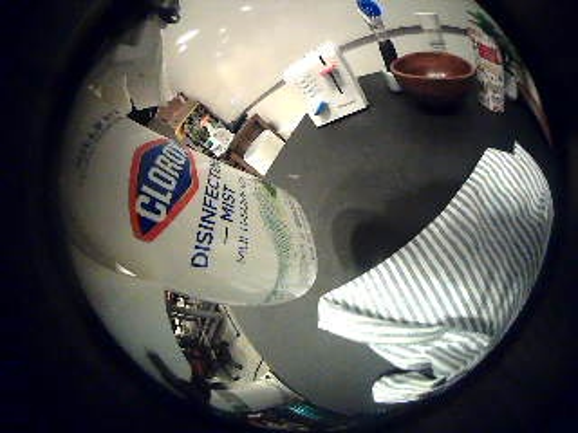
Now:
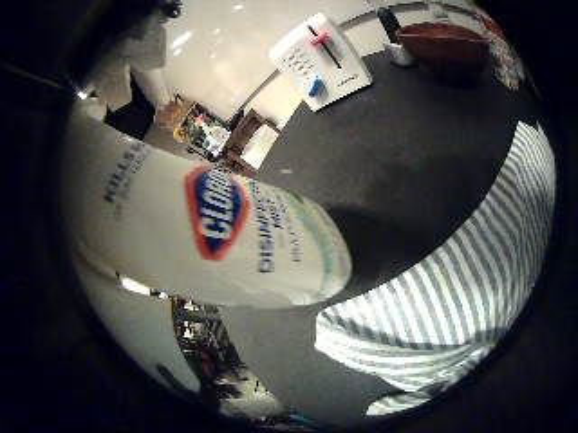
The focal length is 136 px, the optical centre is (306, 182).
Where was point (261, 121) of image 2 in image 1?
[263, 126]
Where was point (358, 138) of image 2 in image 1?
[353, 154]
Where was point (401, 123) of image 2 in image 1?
[389, 144]
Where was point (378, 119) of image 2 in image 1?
[371, 139]
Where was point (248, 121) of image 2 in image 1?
[251, 125]
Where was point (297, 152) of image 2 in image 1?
[301, 161]
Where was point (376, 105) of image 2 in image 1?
[370, 126]
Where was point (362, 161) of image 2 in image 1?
[355, 174]
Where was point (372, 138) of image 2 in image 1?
[365, 155]
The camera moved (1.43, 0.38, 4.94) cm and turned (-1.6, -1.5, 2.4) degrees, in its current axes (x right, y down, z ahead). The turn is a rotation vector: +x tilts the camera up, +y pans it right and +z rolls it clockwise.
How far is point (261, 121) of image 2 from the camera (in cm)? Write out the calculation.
Match in image 1: (263, 126)
Lens distortion: small
With the camera's turn undone = (263, 126) rotated by (1.6, 1.5, -2.4) degrees = (264, 124)
Shift in x = 264 − 261 = 3 px, too small to triangulate
Depth ≈ 99.7 cm
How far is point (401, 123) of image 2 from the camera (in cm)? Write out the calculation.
Match in image 1: (389, 144)
Lens distortion: too large to triangulate
Depth ≈ 15.9 cm
